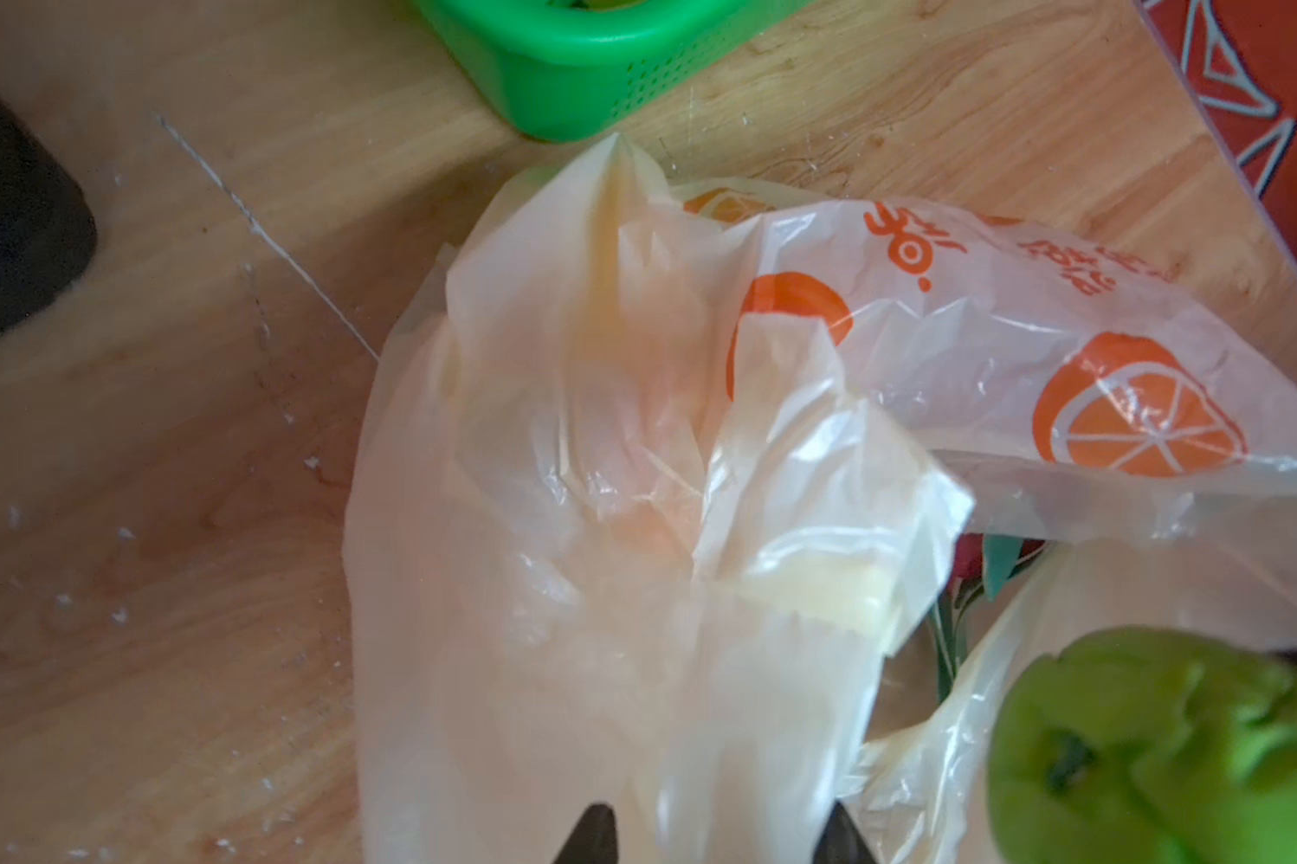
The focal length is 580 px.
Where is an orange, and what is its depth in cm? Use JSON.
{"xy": [1126, 416], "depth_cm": 16.9}
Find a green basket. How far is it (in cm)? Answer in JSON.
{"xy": [515, 48], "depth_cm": 18.4}
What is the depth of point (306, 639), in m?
0.226
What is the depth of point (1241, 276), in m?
0.411
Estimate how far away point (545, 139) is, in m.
0.274
